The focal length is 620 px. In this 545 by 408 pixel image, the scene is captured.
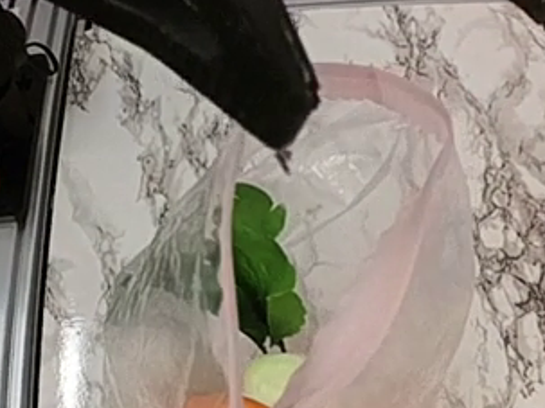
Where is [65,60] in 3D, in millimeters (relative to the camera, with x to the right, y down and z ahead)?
(-213, -148, 605)

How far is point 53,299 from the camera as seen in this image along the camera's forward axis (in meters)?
0.462

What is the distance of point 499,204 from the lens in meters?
0.509

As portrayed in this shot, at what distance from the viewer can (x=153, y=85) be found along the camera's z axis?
58.5cm

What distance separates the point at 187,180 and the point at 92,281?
118 millimetres

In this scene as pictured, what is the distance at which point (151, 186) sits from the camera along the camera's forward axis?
1.705 ft

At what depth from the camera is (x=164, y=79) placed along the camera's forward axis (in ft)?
1.930

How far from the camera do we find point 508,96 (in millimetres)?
577

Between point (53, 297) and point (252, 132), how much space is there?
0.415 meters

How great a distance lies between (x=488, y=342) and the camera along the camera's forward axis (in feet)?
1.453

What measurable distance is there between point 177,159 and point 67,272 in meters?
0.137

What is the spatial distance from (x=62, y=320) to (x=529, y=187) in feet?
1.332

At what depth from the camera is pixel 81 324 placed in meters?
0.451

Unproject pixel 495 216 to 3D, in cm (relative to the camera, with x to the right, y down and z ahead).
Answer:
(18.8, 1.1, 50.3)

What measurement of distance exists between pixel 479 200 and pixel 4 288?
400 millimetres

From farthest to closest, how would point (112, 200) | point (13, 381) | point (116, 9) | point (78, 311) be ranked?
1. point (112, 200)
2. point (78, 311)
3. point (13, 381)
4. point (116, 9)

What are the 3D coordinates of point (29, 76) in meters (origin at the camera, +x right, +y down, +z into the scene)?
(-0.237, -0.125, 0.568)

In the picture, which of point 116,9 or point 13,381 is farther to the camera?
point 13,381

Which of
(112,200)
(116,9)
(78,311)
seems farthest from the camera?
(112,200)

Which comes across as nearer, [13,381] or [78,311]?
[13,381]

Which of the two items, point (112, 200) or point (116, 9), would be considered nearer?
point (116, 9)

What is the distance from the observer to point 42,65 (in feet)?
1.935

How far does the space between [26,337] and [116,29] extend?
15.57 inches
